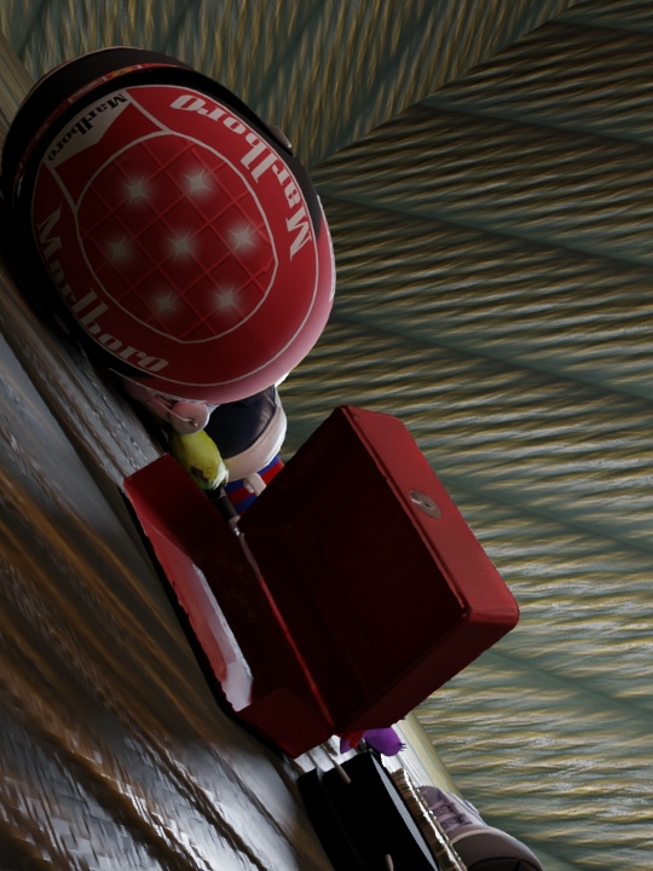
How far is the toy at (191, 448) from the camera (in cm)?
95.4
